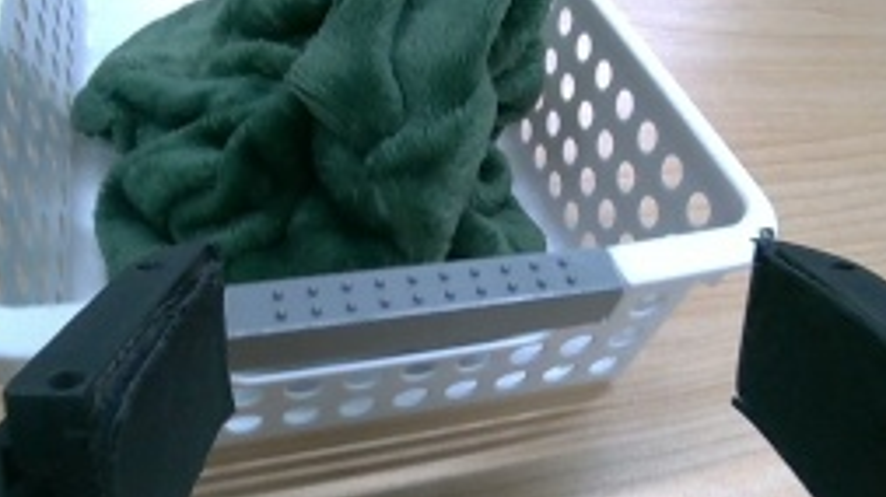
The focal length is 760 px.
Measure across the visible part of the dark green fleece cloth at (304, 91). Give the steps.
Actual span ≈ 14.8 cm
Opposite edges: (71, 116), (541, 67)
Apparent span = √((541 - 71)² + (116 - 67)²) = 473 px
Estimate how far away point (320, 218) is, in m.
0.188
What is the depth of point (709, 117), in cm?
32.7
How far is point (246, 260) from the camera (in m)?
0.201
